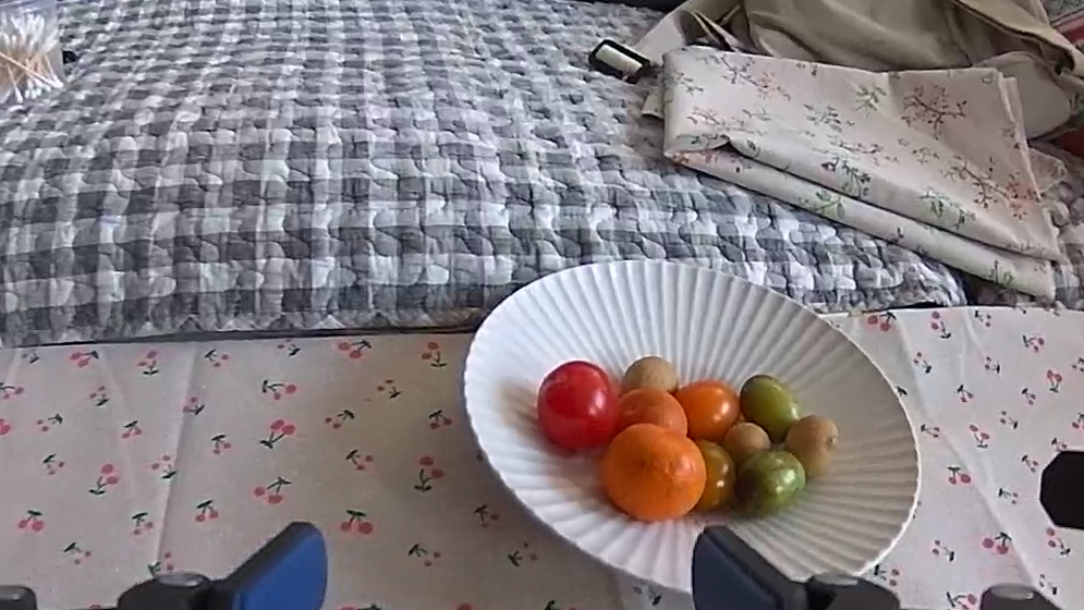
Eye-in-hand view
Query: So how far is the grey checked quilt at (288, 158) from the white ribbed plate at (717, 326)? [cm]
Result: 26.4 centimetres
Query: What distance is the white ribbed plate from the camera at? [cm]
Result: 42.7 centimetres
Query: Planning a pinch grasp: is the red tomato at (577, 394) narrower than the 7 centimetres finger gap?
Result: yes
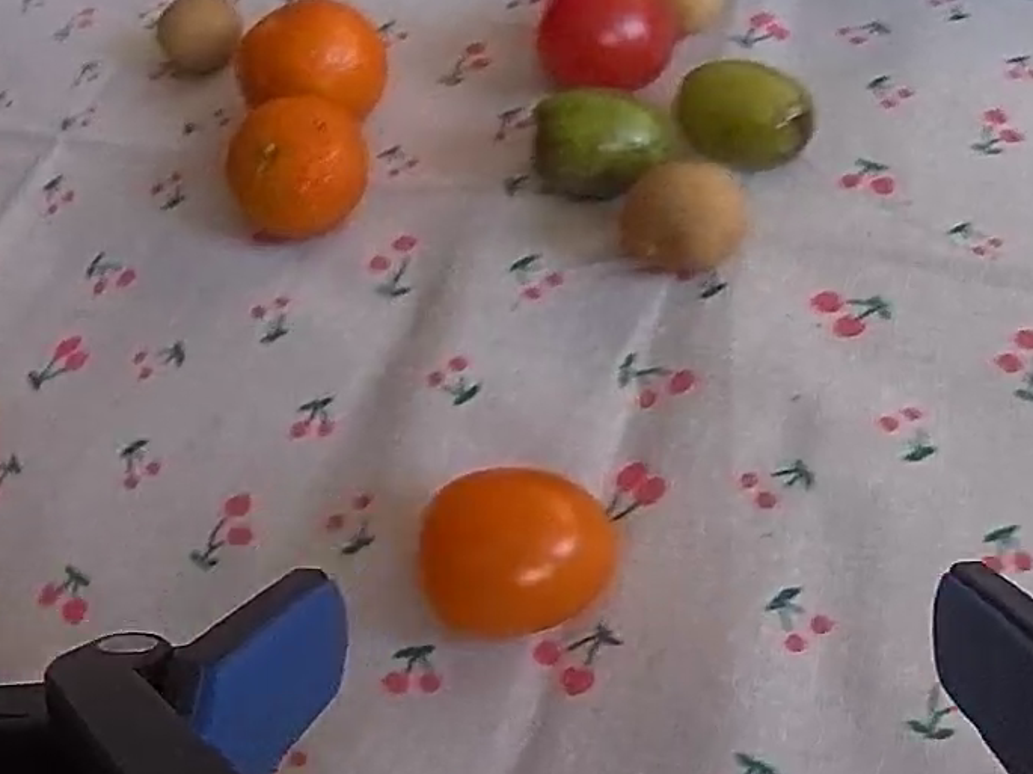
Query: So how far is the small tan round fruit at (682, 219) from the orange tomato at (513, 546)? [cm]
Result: 9.0 centimetres
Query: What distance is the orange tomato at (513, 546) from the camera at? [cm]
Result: 20.1 centimetres
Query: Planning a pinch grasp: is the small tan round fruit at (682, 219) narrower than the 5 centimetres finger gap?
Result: yes
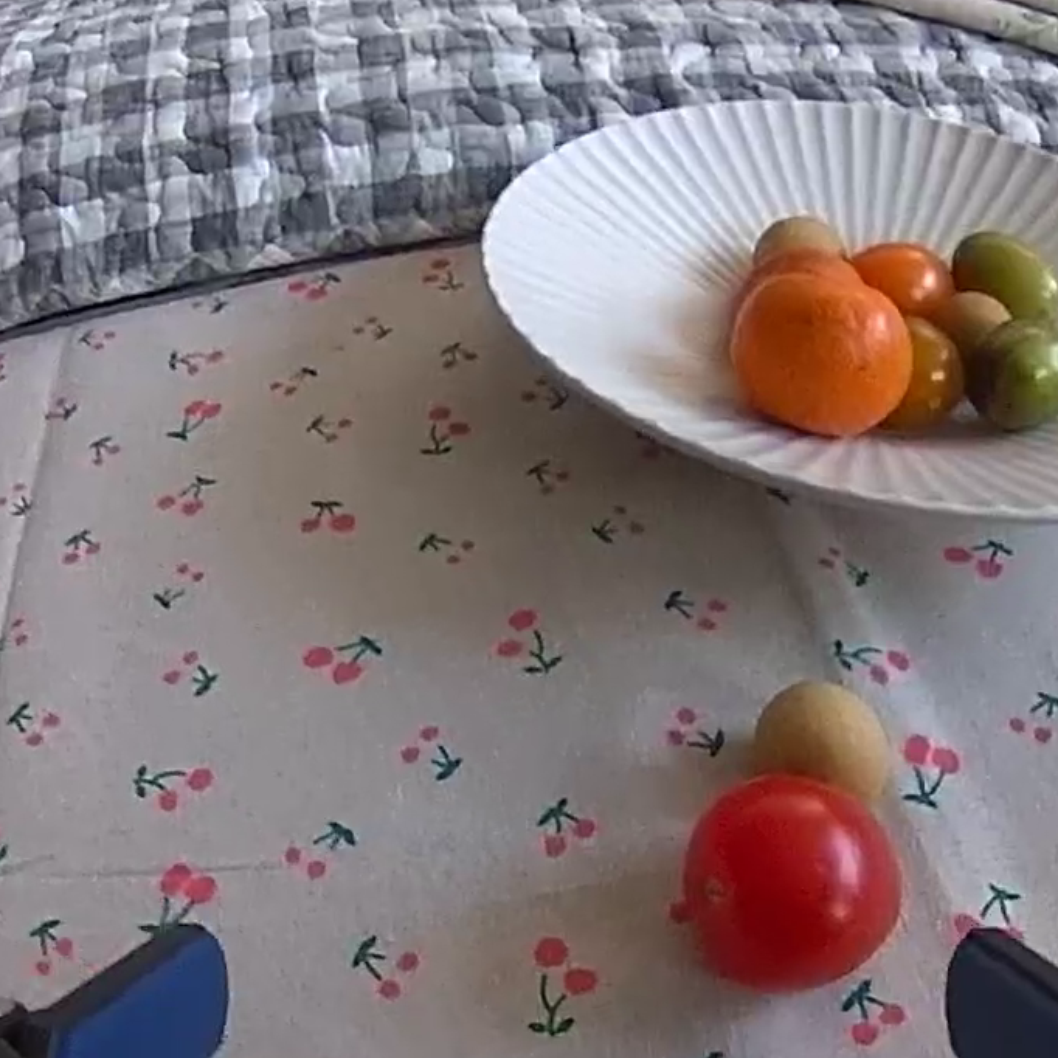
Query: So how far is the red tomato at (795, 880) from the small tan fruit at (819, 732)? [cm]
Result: 3.7 centimetres
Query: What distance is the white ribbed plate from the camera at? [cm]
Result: 31.3 centimetres
